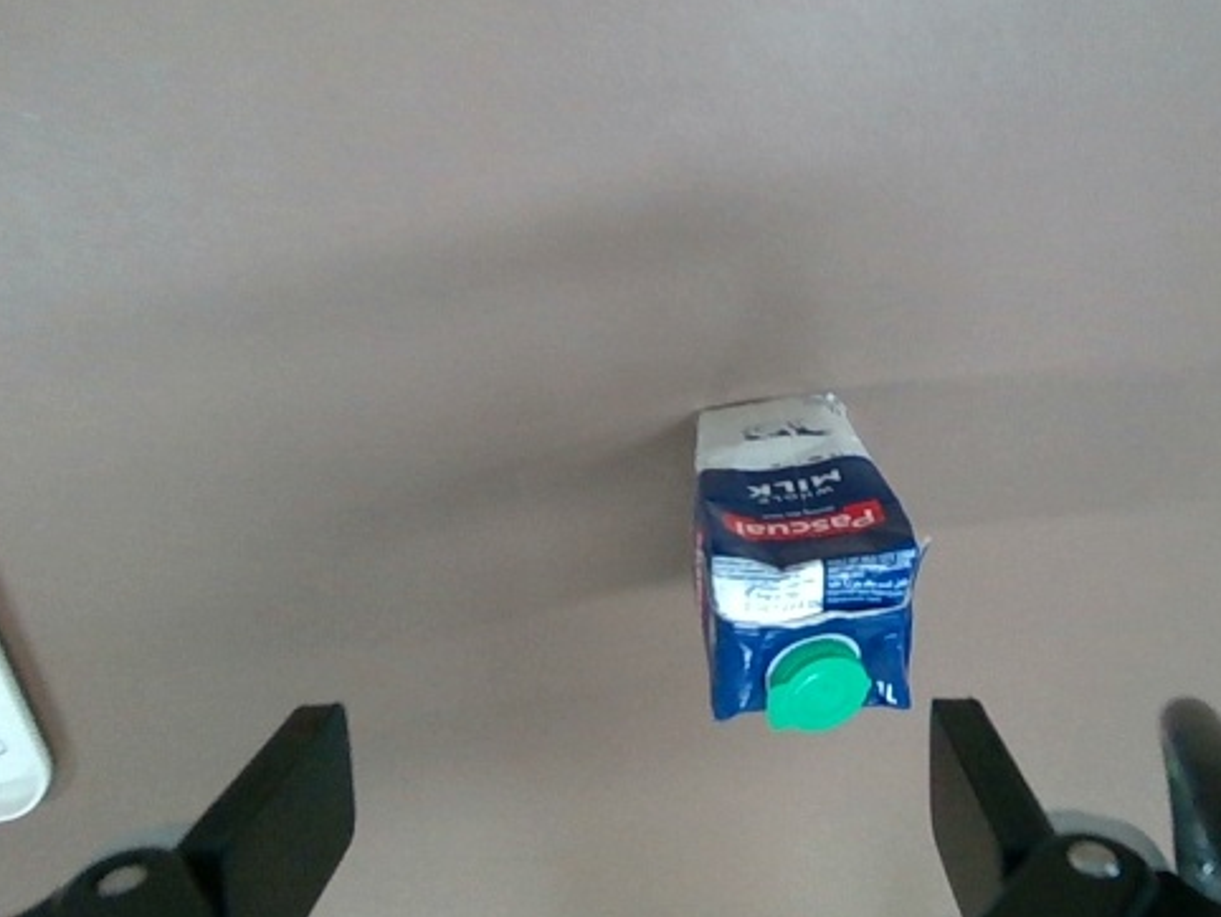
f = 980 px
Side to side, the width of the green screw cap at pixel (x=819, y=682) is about 3 centimetres.
